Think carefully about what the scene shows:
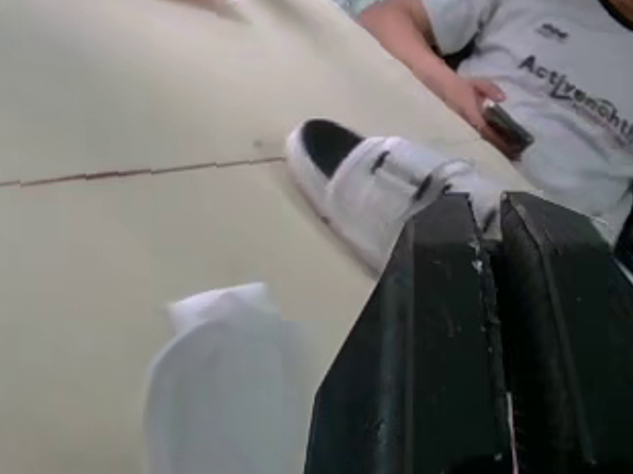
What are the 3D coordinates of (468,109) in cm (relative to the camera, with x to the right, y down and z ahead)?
(19.3, -16.1, 99.7)

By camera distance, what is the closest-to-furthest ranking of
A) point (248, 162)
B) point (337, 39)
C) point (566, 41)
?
1. point (248, 162)
2. point (337, 39)
3. point (566, 41)

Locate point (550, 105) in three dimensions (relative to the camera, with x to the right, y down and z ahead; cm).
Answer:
(34.5, -19.3, 114.6)

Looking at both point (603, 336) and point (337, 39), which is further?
point (337, 39)

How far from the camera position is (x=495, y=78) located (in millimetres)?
1173

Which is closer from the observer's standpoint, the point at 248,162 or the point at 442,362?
the point at 442,362

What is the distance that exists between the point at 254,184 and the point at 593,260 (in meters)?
0.355

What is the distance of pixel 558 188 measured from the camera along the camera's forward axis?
3.748ft

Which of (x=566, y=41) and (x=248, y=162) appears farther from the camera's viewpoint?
(x=566, y=41)

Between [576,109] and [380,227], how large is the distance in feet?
2.714

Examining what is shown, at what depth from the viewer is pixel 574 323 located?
0.223ft

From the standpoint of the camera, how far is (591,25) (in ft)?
3.854

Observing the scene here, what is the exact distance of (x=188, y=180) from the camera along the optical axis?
1.278ft

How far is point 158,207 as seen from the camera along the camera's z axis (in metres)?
0.358

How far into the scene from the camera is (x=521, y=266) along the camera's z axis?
3.10 inches

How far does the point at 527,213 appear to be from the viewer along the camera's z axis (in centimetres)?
8.4

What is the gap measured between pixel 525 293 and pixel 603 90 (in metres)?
1.175

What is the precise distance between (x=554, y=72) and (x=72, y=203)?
971mm

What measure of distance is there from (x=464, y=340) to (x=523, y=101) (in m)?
1.140

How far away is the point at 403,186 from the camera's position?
416 mm

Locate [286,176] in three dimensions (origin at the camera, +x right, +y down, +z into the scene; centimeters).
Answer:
(-1.6, -3.4, 45.2)

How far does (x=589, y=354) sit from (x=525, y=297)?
11mm

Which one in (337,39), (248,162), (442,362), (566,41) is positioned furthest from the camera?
(566,41)
